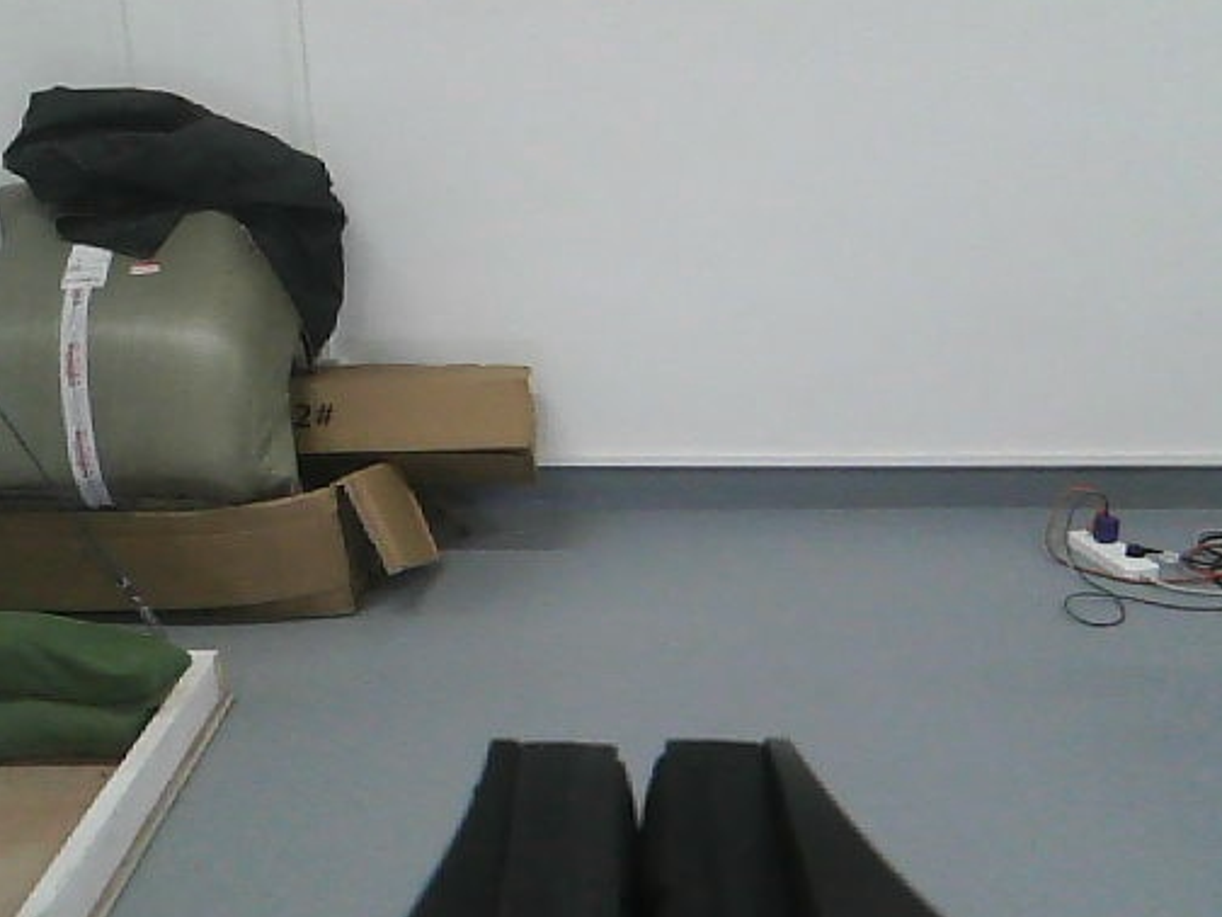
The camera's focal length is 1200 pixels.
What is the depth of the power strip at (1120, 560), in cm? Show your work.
Real span ≈ 18.1 cm
Edge pixels: (1067, 545), (1158, 571)
Span in the image = √((1158 - 1067)² + (571 - 545)²) = 95 px
Distance from the camera = focal length · real span / span in the image = 1200 · 18.1 / 95 = 228.6 cm
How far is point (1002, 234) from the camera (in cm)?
251.9
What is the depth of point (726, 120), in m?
2.438
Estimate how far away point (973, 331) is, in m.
2.594
